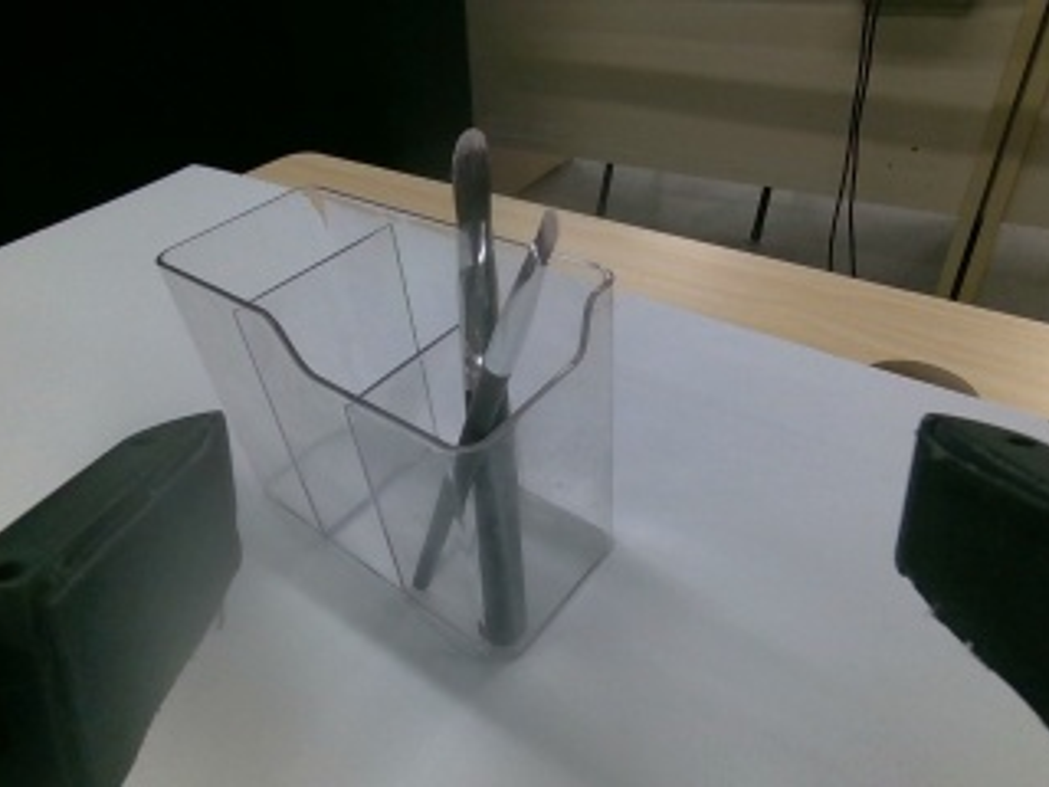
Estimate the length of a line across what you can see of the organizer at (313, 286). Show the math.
True size ≈ 15.0 cm
Opposite edges: (227, 222), (607, 514)
Size in pixels = √((607 - 227)² + (514 - 222)²) = 479 px
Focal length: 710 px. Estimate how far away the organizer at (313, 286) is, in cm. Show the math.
Distance = focal length · true size / size in pixels = 710 · 15.0 / 479 = 22.2 cm
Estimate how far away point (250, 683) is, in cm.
20.9
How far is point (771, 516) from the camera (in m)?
0.24
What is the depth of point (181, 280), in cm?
20.3
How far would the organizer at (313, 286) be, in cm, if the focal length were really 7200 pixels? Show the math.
Distance = focal length · true size / size in pixels = 7200 · 15.0 / 479 = 225.5 cm
